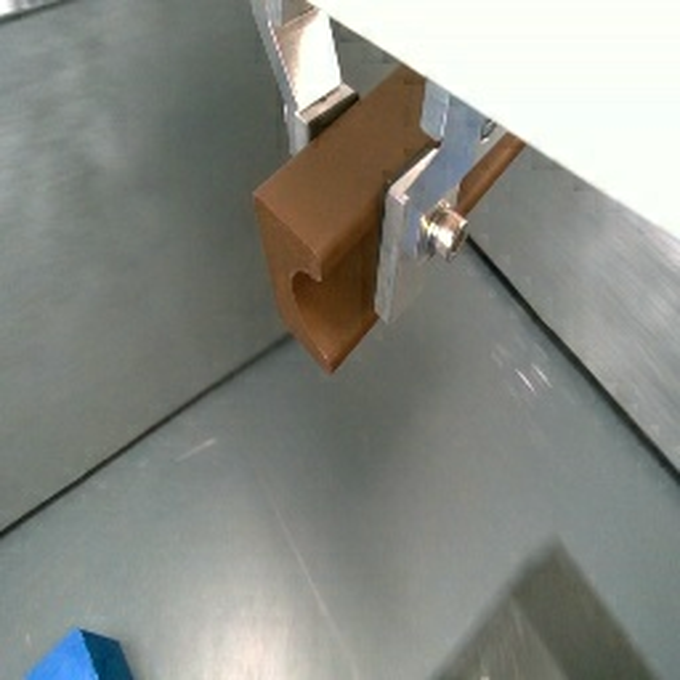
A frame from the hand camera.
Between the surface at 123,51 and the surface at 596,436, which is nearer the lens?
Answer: Looks like the surface at 123,51.
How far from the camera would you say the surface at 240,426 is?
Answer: Depth: 31.4 cm.
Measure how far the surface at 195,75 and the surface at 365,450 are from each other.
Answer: Estimated: 23.3 cm.
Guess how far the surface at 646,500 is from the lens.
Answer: About 29.8 cm from the camera.
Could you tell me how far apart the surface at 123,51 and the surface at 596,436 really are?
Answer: Just about 39.5 cm.
